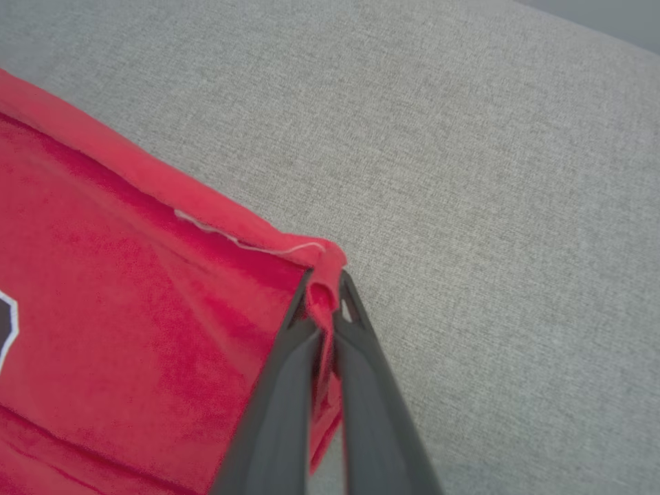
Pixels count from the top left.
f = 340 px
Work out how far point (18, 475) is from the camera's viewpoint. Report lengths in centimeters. About 12.7 cm from the camera.
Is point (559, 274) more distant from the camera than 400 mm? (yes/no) no
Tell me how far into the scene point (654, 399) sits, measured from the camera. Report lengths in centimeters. Looks like 15.5 cm.
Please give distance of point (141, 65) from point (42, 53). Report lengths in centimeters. Somewhere around 6.6 cm.
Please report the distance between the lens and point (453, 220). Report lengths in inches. The depth is 6.8 in.
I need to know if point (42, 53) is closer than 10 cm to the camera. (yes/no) no
